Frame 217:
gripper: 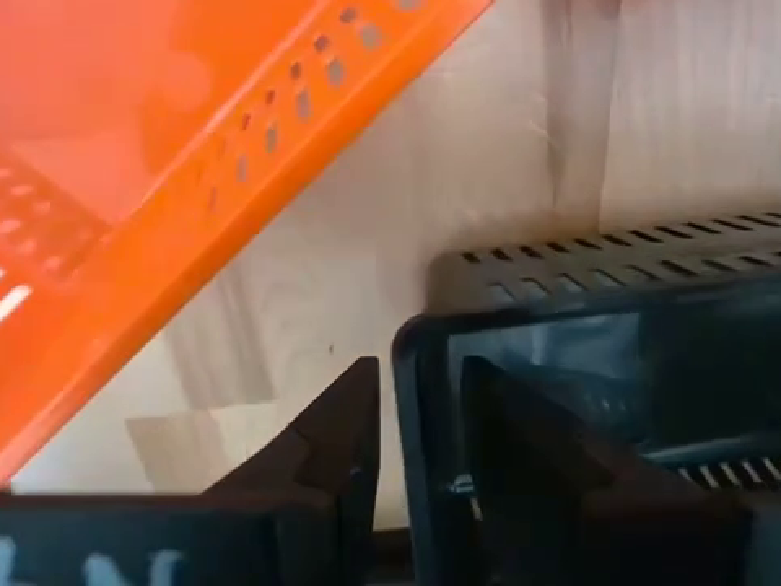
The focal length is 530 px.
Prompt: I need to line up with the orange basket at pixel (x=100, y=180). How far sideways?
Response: Left 3.0 in

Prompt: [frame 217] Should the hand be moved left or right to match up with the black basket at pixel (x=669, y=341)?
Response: Right

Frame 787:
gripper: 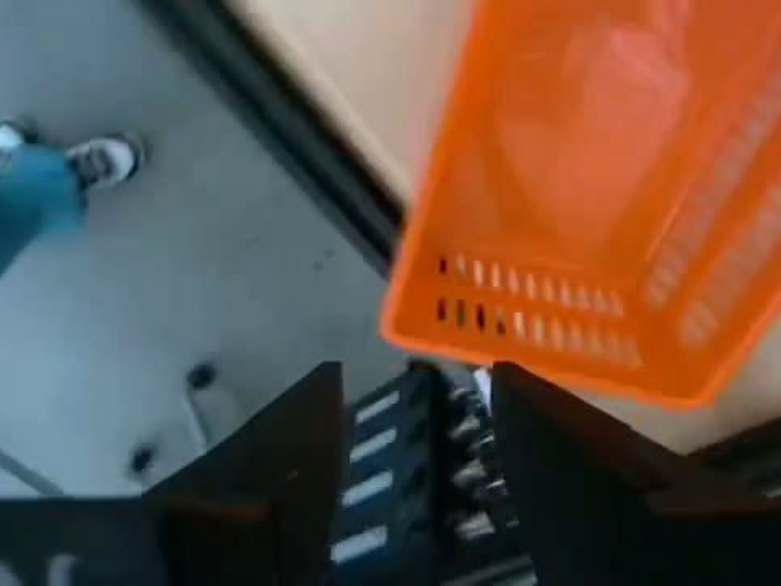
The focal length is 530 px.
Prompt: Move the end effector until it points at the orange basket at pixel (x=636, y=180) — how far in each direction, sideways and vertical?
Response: Right 3.4 in, up 1.1 in

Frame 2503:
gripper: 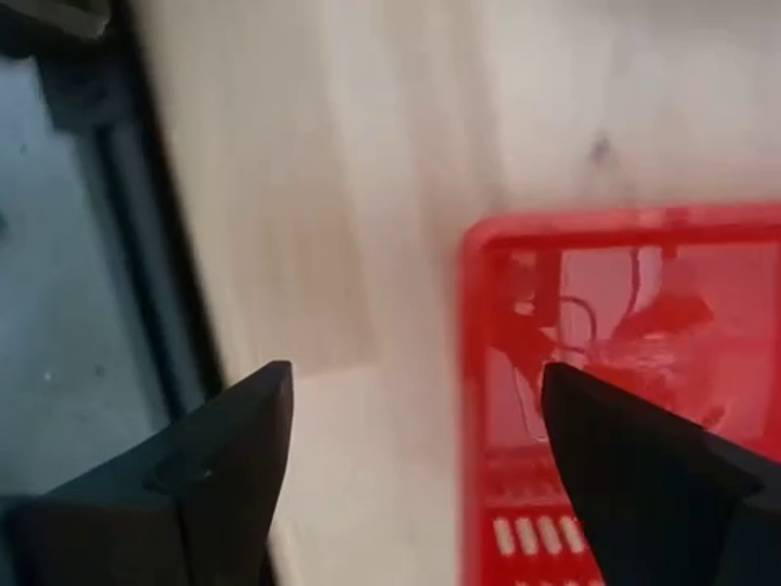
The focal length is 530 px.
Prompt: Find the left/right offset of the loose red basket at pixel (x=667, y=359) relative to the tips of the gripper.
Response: Right 3.2 in

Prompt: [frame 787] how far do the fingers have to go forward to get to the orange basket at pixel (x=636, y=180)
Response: 4.0 in

